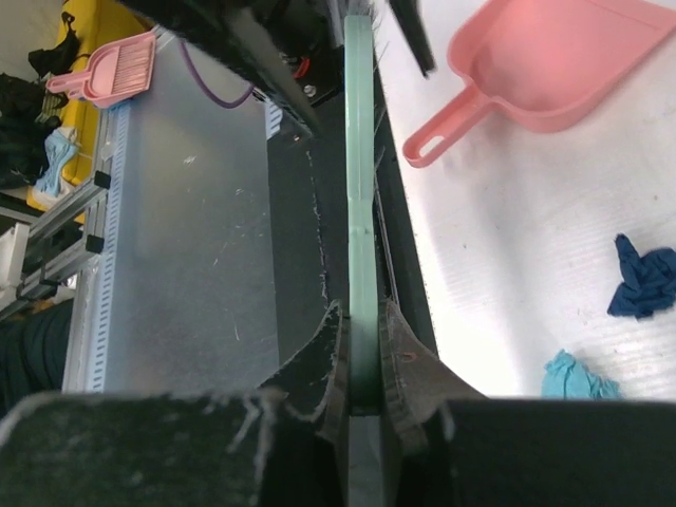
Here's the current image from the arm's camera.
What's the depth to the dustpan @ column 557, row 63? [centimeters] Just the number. 34.7
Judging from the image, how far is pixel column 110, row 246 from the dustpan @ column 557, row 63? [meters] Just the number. 0.676
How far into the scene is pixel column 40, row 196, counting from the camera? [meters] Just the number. 2.271
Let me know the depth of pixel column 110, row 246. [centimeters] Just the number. 74.3
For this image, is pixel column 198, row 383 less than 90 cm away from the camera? yes
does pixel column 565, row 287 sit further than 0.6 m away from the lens no
